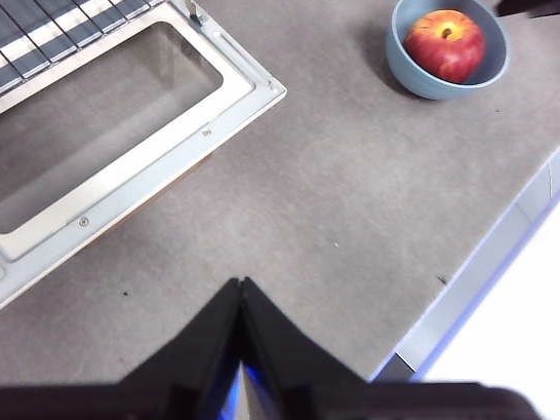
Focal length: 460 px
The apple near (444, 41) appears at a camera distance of four hundred thirty-three millimetres.
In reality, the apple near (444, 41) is seventy-one millimetres wide.
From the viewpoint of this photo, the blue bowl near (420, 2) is four hundred sixty-nine millimetres away.
